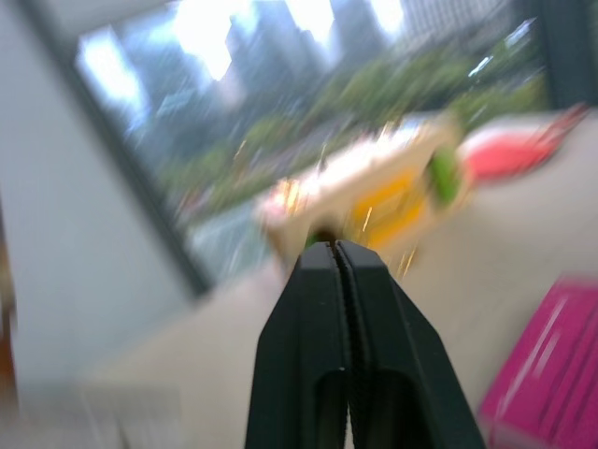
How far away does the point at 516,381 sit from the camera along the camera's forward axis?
0.224 meters

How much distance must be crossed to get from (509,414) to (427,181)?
0.911 feet

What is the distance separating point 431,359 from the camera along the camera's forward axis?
62 millimetres

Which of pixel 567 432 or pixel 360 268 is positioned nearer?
pixel 360 268

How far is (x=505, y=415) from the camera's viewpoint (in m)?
0.210

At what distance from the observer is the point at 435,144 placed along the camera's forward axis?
0.434m

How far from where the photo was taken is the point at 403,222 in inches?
16.84

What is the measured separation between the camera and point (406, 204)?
16.78 inches

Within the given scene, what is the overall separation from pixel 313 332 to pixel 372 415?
0.017m

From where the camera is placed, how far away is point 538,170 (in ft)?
1.518

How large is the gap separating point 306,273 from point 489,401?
8.17 inches

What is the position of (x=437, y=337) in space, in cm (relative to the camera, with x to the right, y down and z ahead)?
(2.5, 2.0, 6.7)

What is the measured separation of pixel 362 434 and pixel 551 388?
0.671 feet

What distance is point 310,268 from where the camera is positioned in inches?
3.08

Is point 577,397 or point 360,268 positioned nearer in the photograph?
point 360,268

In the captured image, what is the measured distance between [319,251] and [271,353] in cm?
3.0

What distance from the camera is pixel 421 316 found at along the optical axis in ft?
0.231

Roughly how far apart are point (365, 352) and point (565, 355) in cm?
23.0

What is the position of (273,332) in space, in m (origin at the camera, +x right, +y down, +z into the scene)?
(-0.005, 0.020, 0.068)

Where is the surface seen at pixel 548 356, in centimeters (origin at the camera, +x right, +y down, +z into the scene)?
(15.5, 8.2, 22.7)
